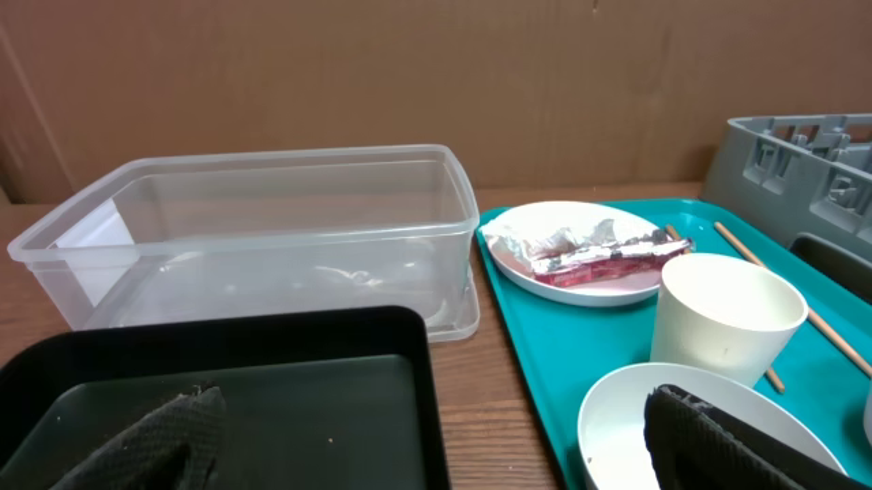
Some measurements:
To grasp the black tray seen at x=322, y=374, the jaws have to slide left.
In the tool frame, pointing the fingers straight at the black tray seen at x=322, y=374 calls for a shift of 83 mm to the left and 152 mm down.
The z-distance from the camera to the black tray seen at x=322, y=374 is 320 mm.
